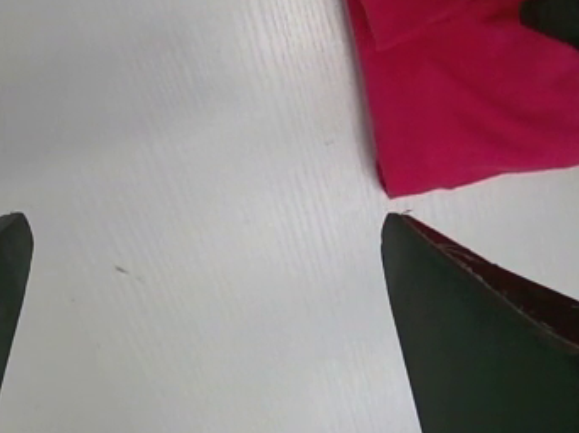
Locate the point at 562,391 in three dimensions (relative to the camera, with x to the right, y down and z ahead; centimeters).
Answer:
(3.0, 1.9, 7.8)

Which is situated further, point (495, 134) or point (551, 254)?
point (551, 254)

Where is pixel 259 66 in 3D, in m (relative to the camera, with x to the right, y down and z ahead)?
(-0.016, -0.076, 0.335)

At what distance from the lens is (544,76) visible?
0.35 m

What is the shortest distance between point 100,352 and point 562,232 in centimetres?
28.1

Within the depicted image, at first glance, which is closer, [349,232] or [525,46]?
[525,46]

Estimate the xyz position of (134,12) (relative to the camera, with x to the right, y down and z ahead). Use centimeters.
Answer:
(-7.8, -10.1, 31.3)

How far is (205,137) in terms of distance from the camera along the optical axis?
1.128 ft

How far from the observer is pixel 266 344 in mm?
398

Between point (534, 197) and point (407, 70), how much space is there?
115 mm

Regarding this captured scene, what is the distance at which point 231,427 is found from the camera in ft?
1.36

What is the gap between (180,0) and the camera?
31.5cm

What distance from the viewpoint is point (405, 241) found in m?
0.14

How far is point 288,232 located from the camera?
1.224 ft

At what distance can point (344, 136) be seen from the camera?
35.8cm

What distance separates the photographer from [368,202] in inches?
14.75

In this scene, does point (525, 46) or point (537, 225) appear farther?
point (537, 225)

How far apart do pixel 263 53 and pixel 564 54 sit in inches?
6.04

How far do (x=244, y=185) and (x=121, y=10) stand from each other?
114mm

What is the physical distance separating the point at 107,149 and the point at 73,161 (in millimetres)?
19

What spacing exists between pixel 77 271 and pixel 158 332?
0.06m
